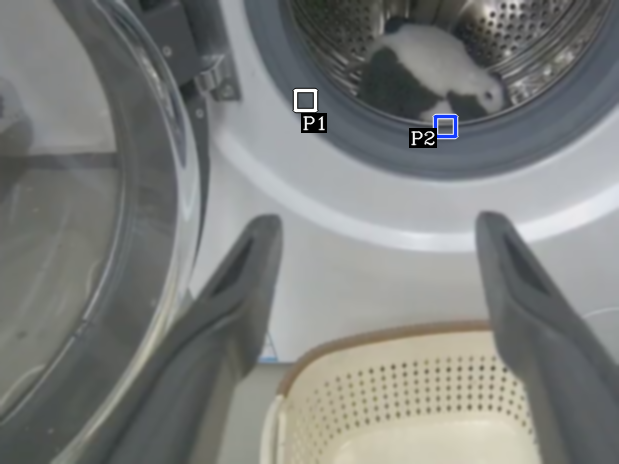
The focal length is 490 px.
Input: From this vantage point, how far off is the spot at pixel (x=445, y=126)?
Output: 0.493 m
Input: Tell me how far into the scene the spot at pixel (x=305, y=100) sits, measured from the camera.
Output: 0.441 m
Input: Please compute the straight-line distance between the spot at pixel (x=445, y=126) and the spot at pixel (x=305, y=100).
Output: 0.155 m
